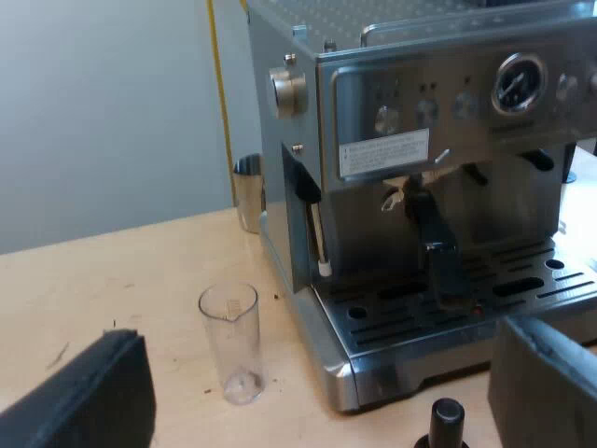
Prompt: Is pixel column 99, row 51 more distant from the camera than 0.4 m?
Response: Yep.

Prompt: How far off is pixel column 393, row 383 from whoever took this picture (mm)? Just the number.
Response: 508

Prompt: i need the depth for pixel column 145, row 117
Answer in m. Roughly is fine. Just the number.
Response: 1.04

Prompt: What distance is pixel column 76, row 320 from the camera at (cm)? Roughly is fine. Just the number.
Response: 65

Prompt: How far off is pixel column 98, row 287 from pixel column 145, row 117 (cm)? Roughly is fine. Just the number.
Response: 44

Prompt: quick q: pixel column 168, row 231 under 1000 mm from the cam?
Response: Yep.

